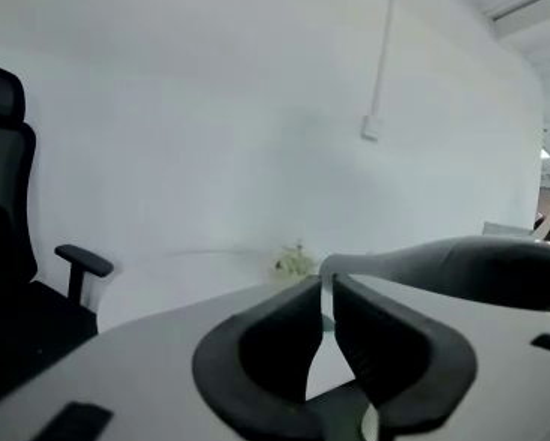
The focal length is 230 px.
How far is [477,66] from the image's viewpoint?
0.785 m

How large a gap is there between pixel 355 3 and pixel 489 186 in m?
1.285

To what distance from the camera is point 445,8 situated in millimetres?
676

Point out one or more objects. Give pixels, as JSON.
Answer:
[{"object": "hair dryer", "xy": [495, 276]}]

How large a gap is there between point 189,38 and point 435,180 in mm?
1217

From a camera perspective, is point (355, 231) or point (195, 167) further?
point (355, 231)

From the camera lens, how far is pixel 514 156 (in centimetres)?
97.0

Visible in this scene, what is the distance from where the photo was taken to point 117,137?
700 millimetres

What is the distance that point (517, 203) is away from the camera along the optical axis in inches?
41.97

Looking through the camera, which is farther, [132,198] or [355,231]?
[355,231]

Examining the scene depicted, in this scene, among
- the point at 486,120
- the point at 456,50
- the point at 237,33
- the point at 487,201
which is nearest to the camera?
the point at 237,33

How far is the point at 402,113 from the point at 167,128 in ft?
3.082

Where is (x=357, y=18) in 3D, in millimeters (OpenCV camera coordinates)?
(314, -850, 673)

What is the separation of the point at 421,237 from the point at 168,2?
1.484 meters

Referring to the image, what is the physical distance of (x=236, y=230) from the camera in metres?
0.813

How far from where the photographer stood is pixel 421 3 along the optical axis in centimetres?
66.6

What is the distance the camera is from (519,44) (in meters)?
0.687

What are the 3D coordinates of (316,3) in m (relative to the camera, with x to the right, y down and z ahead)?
(0.125, -0.866, 0.645)
